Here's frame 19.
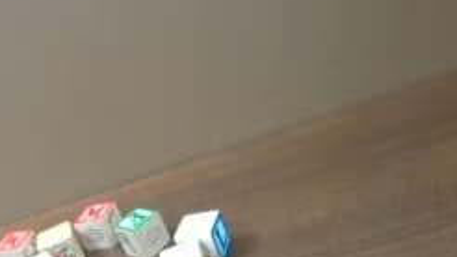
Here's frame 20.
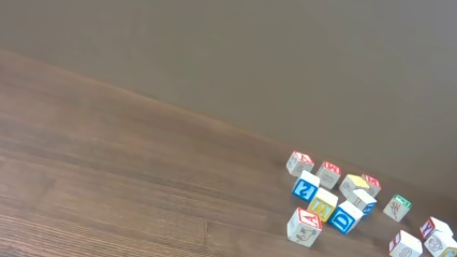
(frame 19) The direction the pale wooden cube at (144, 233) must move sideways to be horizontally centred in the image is right.
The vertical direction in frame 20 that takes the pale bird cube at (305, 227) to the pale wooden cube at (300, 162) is up.
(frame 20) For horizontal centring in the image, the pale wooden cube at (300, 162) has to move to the left.
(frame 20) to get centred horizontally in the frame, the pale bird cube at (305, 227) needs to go left.
